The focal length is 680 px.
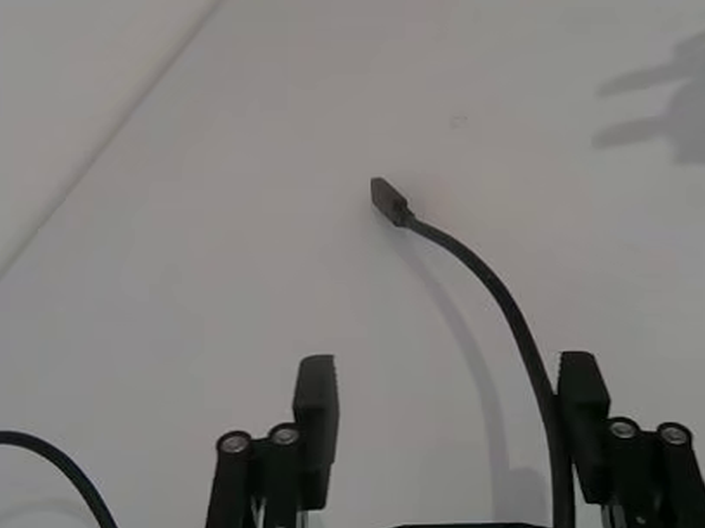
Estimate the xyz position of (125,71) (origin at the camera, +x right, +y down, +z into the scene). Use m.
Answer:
(-0.146, -0.124, 0.469)

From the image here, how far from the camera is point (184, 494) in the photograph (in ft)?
0.853

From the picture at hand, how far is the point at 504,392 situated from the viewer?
22.1cm

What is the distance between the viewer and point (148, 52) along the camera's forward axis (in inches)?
18.82

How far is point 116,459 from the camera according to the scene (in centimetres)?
28.8

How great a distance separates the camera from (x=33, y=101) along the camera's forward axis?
436 mm

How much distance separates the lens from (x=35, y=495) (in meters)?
0.302

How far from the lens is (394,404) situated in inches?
9.37

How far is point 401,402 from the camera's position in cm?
23.7

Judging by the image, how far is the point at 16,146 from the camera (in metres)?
0.434
